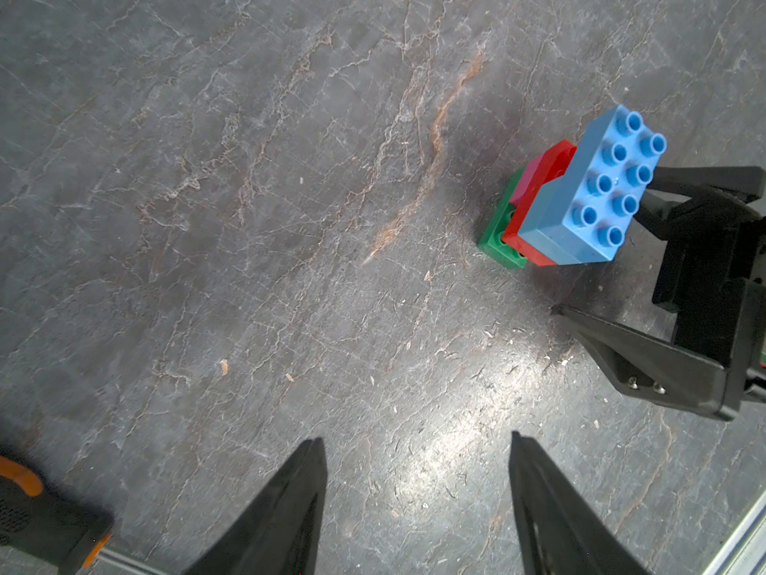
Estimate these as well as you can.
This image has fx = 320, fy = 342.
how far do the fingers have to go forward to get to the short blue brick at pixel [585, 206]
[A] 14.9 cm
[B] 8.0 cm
[B]
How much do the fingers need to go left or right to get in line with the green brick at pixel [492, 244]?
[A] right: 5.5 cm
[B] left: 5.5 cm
[A]
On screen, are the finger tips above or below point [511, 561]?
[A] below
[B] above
[B]
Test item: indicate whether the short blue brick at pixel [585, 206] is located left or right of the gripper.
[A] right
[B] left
[A]
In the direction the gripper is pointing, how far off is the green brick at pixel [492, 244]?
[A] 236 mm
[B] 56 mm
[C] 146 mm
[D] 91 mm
[C]
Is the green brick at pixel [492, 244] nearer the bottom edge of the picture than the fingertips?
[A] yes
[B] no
[B]
